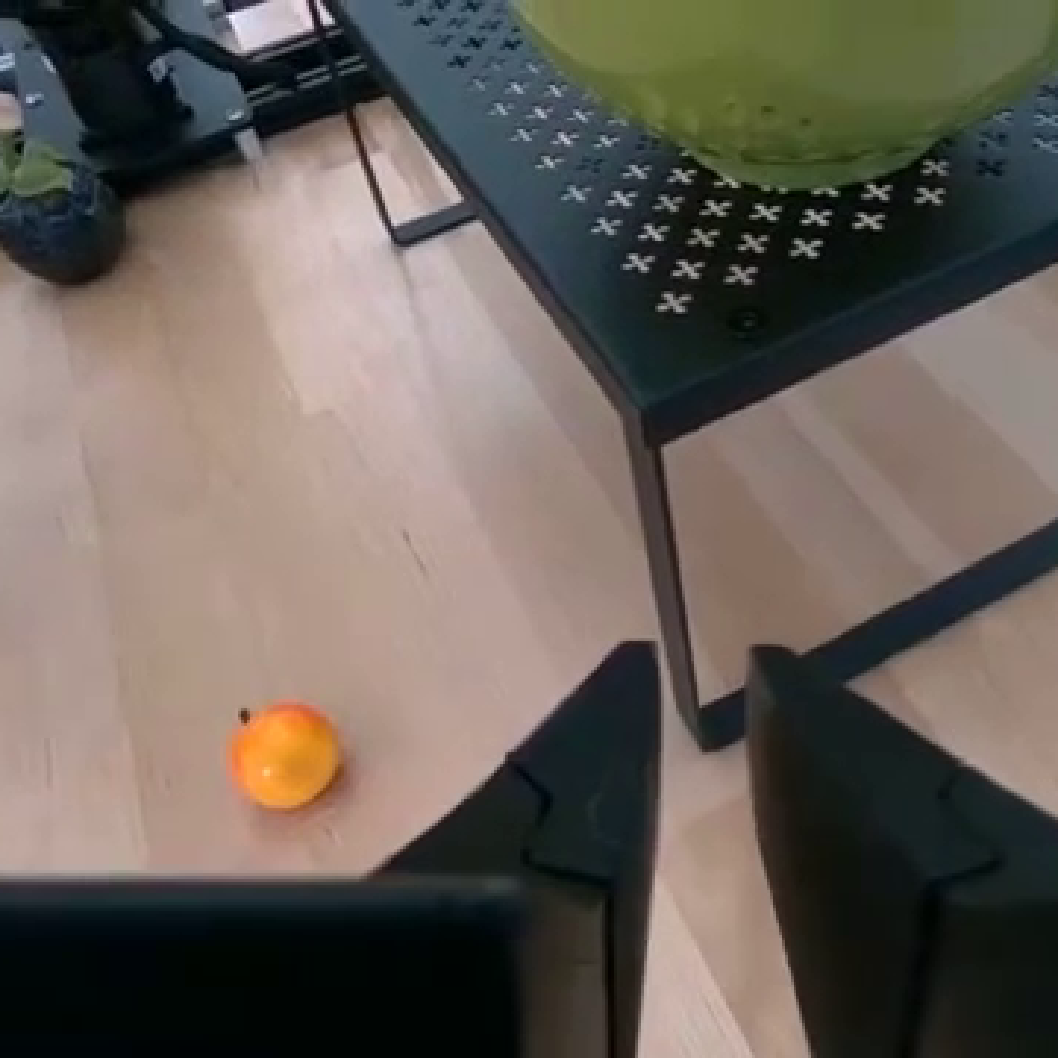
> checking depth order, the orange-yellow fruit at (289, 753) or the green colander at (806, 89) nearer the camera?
green colander
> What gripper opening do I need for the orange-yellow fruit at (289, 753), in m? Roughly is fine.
0.03
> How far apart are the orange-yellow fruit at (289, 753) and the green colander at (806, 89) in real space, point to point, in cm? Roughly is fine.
23
